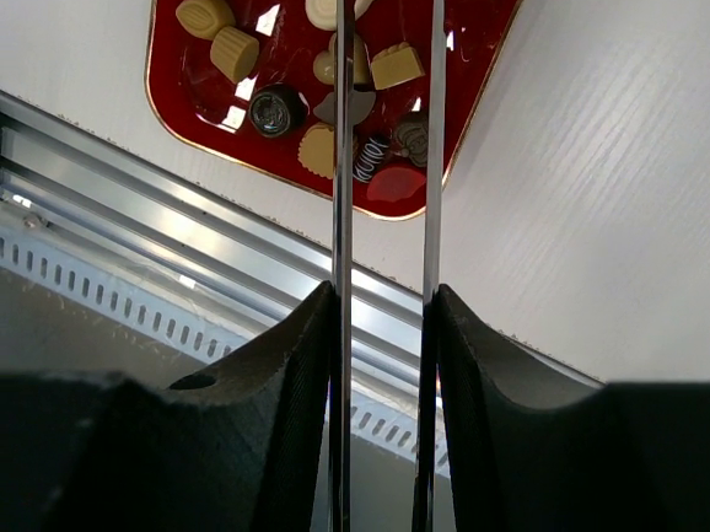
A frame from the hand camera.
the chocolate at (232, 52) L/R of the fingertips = left
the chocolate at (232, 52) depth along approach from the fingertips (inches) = 5.5
